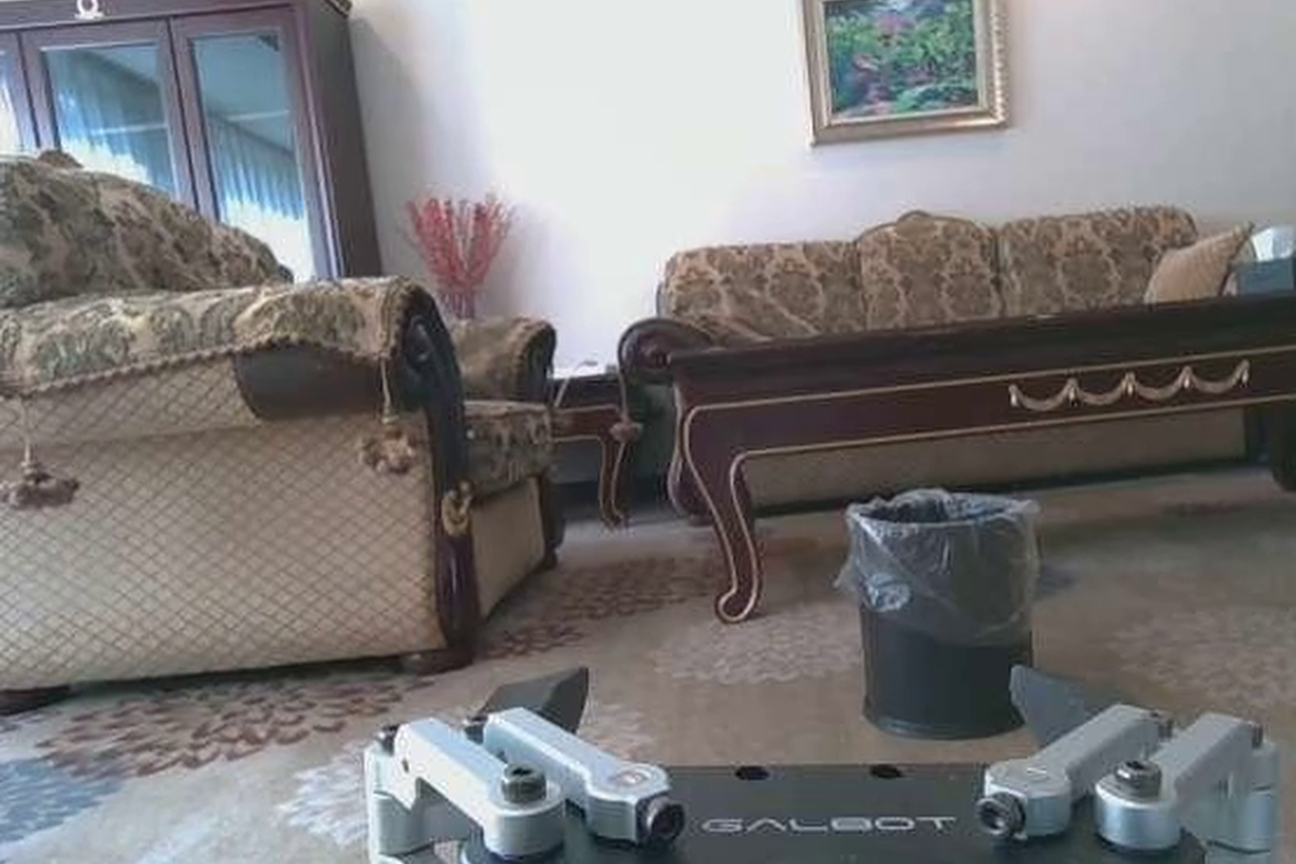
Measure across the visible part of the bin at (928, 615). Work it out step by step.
Physical size ≈ 20.3 cm
Endpoints: (860, 615), (1030, 615)
Size in pixels = 1030 - 860 = 170 px
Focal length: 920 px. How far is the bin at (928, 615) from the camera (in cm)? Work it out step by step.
Depth = focal length × physical size / size in pixels = 920 × 20.3 / 170 = 109.9 cm
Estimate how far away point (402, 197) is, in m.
3.673
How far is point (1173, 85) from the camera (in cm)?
368.7
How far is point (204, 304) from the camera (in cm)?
135.6
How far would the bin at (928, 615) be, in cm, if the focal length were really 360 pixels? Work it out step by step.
Depth = focal length × physical size / size in pixels = 360 × 20.3 / 170 = 43.0 cm
